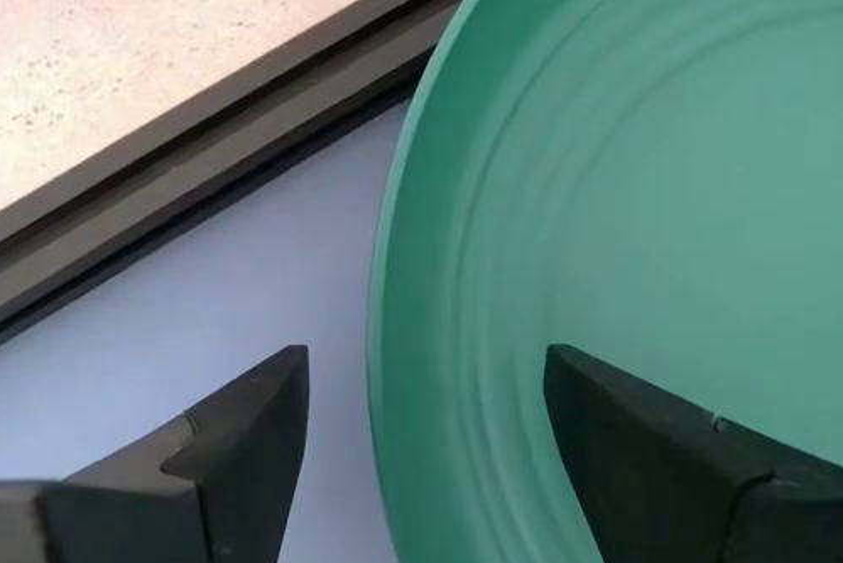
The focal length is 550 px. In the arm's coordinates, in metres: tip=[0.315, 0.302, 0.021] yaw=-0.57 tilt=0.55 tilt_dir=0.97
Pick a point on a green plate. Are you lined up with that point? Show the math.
Green plate: at (647, 212)
Going straight down, the gripper lands at: (426, 378)
Offset right in the picture ≈ 0.053 m
Offset up in the picture ≈ 0.038 m
Picture right, in the arm's axes = (cos(yaw), sin(yaw)) = (cos(-0.57), sin(-0.57)) = (0.842, -0.540)
Picture up, in the arm's axes = (-sin(yaw), cos(yaw)) = (0.540, 0.842)
Move = offset right · picture right + offset up · picture up = 0.053 · (0.842, -0.540) + 0.038 · (0.540, 0.842) = (0.065, 0.003) m
Target = tip + move = (0.315, 0.302) + (0.065, 0.003) = (0.380, 0.305) m
Distance to move = √(0.065² + 0.003²) = 0.065 m
Lined up (within 0.02 m)? 0.065 ≥ 0.02, so no
